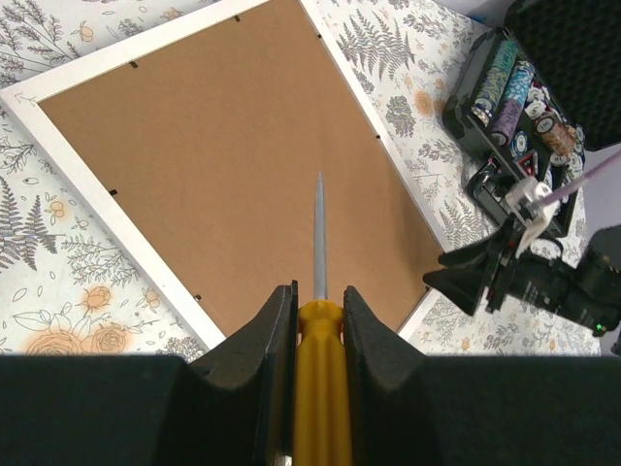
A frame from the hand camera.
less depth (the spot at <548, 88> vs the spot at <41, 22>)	the spot at <41, 22>
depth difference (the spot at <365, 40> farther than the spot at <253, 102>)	0.119m
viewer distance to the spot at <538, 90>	0.704m
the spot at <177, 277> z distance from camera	0.391m
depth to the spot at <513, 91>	0.660m
